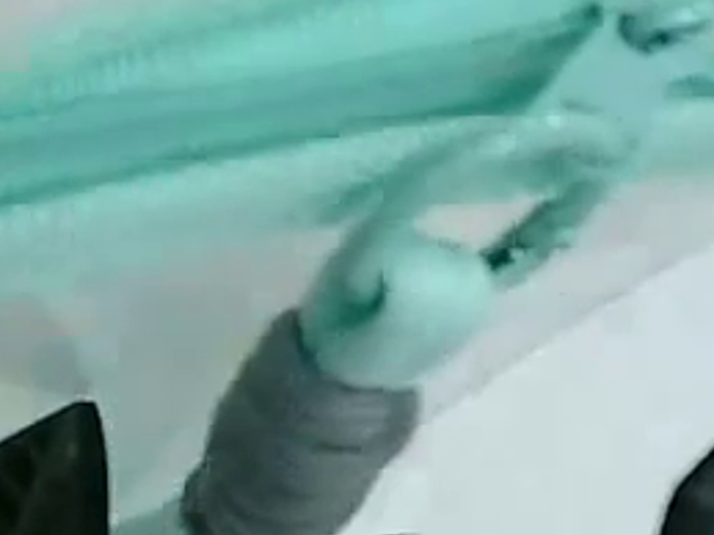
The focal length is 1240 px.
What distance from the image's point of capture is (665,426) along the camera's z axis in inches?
14.16

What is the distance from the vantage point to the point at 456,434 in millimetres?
335

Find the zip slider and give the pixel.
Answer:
(632,45)

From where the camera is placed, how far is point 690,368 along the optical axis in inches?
14.61

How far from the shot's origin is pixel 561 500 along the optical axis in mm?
338

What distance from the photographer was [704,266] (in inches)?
15.25

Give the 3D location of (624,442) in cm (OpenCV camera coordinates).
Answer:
(7.2, 4.8, 35.3)

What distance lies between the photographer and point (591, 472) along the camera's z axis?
345 millimetres

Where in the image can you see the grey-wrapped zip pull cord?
(296, 445)

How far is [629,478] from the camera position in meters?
0.349

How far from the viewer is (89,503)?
12.8cm
